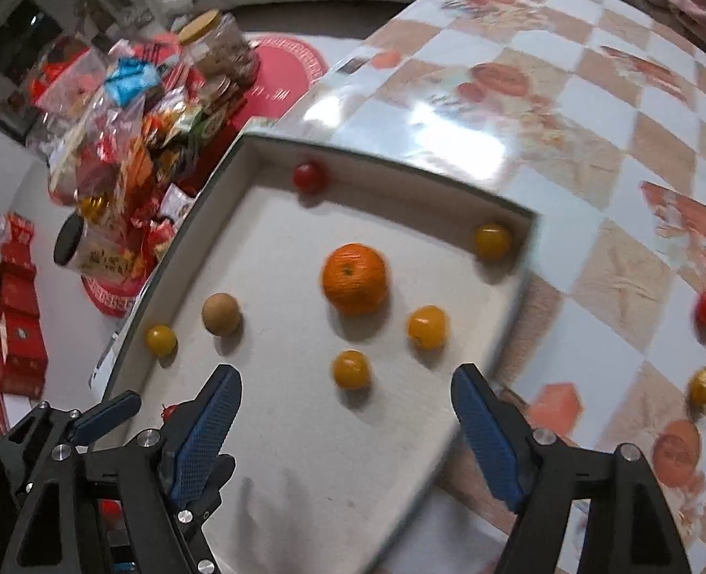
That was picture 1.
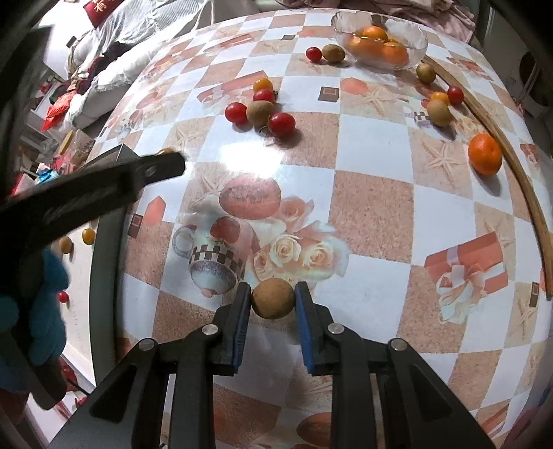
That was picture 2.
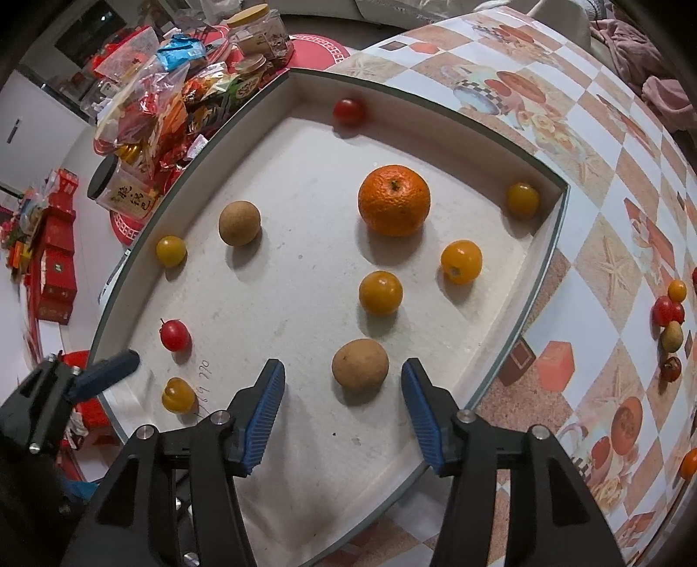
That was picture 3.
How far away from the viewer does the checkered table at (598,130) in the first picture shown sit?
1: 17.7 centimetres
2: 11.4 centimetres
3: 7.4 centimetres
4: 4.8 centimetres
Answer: 1
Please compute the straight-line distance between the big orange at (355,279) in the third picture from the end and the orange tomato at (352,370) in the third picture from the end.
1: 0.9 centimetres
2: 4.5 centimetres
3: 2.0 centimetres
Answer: 2
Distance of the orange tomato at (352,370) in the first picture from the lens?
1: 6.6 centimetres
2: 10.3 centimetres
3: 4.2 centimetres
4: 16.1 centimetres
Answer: 4
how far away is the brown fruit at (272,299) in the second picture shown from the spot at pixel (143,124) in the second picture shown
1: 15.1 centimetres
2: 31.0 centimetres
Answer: 2
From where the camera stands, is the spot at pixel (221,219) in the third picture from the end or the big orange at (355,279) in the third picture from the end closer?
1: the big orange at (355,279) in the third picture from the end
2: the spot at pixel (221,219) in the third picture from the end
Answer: 1
